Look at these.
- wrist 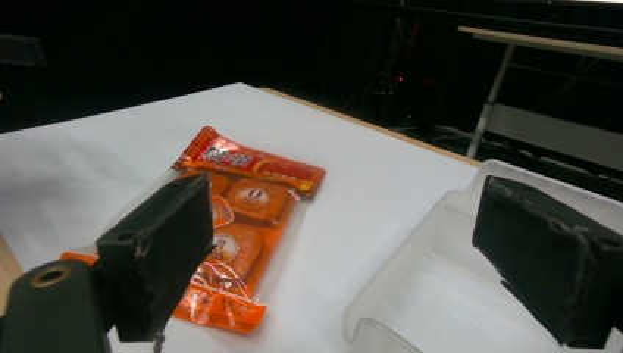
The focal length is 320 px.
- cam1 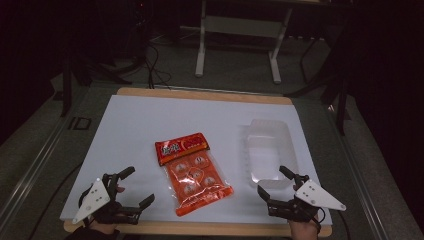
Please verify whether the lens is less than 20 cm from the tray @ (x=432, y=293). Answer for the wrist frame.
No
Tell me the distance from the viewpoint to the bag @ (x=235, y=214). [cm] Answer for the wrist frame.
31.9 cm
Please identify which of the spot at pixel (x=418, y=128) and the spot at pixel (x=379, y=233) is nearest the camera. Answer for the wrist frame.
The spot at pixel (x=379, y=233)
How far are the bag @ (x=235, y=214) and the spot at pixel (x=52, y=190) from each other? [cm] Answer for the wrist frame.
23.0 cm
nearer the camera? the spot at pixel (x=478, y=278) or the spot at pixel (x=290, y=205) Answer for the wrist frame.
The spot at pixel (x=478, y=278)
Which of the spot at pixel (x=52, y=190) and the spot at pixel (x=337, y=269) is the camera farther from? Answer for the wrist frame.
The spot at pixel (x=52, y=190)
